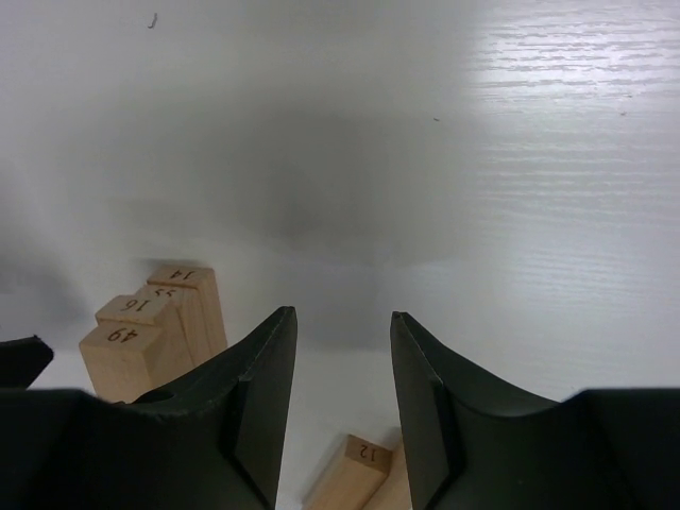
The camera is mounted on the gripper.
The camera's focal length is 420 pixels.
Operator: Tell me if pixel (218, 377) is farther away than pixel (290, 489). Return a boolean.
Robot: false
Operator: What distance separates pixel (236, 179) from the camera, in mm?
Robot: 163 millimeters
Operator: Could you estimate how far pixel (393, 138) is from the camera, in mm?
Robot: 146 millimeters
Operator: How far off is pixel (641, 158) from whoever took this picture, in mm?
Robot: 135 millimeters
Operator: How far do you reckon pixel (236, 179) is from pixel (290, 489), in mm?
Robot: 190 millimeters
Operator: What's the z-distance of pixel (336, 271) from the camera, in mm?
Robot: 174 millimeters
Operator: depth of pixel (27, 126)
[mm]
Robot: 168 millimeters
